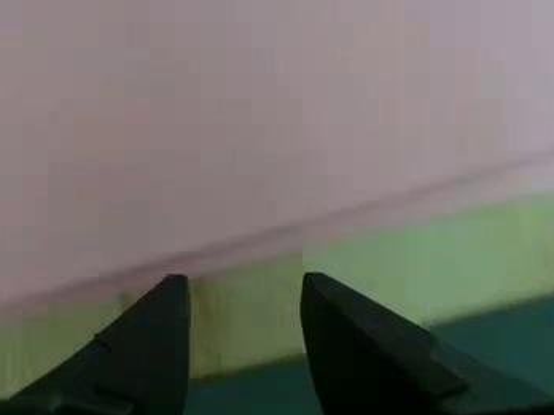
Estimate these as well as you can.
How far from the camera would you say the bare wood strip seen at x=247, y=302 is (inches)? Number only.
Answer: 4.7
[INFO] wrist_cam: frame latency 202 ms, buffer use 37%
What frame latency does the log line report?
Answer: The log line reports a frame latency of 202 ms.
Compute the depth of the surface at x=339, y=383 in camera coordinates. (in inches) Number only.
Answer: 3.4
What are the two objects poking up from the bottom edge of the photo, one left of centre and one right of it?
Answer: gripper fingers
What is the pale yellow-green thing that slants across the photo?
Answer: a pale strip, possibly wood
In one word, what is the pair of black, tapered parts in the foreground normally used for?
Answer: grasping
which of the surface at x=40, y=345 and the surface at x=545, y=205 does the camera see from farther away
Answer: surface at x=545, y=205
